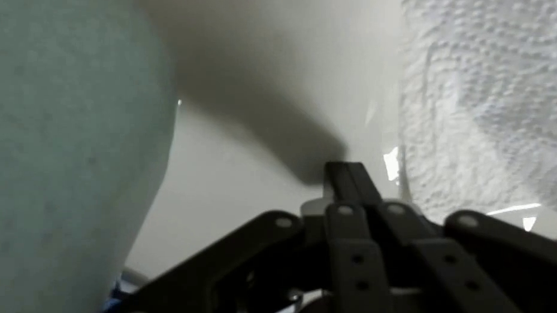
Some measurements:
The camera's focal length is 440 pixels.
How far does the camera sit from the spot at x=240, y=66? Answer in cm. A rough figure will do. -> 15cm.
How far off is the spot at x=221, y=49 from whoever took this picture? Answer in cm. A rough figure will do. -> 14cm.
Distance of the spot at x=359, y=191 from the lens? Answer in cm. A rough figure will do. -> 14cm.
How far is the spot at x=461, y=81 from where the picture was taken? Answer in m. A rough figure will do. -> 0.16m.
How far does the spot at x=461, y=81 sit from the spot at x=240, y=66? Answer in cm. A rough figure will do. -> 8cm.
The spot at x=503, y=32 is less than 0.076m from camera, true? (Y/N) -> N.
